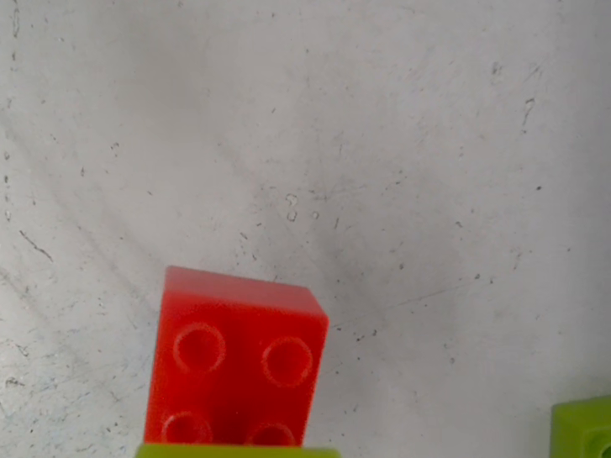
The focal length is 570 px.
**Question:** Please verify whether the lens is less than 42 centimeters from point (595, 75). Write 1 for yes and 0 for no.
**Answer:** 1

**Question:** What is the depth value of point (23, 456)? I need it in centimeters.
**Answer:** 19.4 centimeters

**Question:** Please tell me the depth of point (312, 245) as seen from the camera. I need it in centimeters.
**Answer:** 20.2 centimeters

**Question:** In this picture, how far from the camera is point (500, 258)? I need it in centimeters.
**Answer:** 21.8 centimeters

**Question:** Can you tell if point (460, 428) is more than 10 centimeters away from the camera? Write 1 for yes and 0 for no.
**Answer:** 1

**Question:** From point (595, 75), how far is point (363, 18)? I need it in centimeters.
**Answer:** 8.2 centimeters

